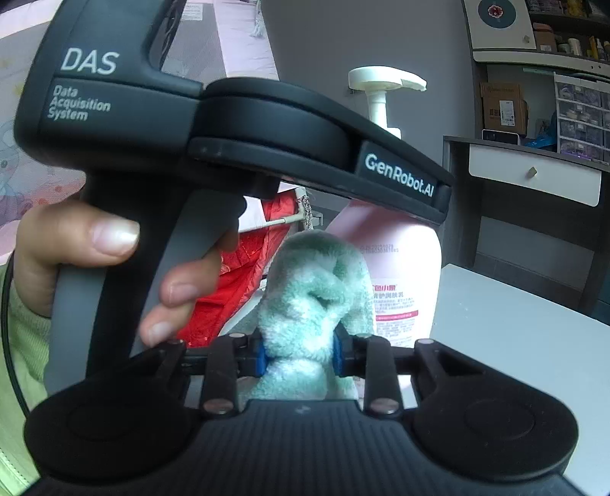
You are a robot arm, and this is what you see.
Can you tell how far pixel x=332, y=50 is from the camera?

Roughly 2002 millimetres

From the camera, how far is pixel x=270, y=247?

Roughly 732 millimetres

Compute the norm of the vector from pixel x=398, y=313 to pixel x=202, y=101.

Roughly 151 millimetres

Could you estimate how far pixel x=465, y=68 is from the camera?

Roughly 1238 millimetres

Tell me the distance from the viewpoint to pixel x=202, y=101.

Roughly 71 millimetres

Compute the norm of the vector from pixel x=465, y=68 to pixel x=287, y=267.

Roughly 1891 millimetres

